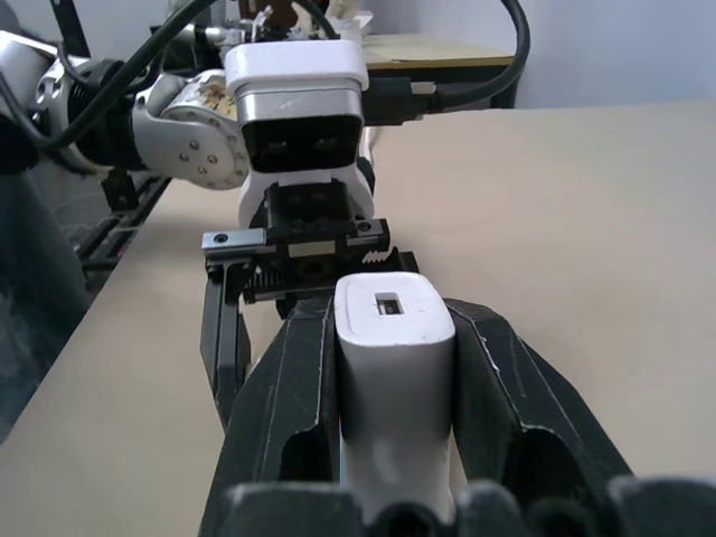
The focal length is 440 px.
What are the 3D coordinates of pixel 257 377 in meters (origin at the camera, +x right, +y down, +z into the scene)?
(-0.014, 0.016, 0.066)

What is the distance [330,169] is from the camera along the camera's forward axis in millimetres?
188

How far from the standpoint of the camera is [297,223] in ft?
0.57

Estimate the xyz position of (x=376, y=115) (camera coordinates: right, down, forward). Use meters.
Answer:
(0.009, -0.059, 0.170)

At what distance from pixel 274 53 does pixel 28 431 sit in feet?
0.57

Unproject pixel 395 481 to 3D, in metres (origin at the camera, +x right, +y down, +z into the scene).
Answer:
(0.008, 0.041, 0.086)

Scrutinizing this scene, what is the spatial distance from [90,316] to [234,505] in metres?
0.23

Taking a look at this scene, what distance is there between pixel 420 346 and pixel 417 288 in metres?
0.02

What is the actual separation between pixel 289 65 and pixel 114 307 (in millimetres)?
176

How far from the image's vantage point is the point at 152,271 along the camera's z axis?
27.6 cm

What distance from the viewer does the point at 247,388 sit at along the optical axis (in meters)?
0.06

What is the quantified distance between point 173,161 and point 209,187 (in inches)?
0.95

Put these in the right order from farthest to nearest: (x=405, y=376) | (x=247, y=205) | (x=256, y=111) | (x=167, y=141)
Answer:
1. (x=167, y=141)
2. (x=247, y=205)
3. (x=256, y=111)
4. (x=405, y=376)

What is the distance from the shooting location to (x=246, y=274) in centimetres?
17.6

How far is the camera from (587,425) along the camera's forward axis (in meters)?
0.06

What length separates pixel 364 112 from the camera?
16.8 centimetres

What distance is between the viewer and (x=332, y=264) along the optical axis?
18.3 cm

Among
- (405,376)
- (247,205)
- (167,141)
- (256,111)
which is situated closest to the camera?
(405,376)

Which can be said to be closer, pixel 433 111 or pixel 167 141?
pixel 433 111

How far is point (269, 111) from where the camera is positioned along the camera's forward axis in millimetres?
142

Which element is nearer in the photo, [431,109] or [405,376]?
[405,376]

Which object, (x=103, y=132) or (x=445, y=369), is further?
(x=103, y=132)

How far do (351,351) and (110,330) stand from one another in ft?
0.65
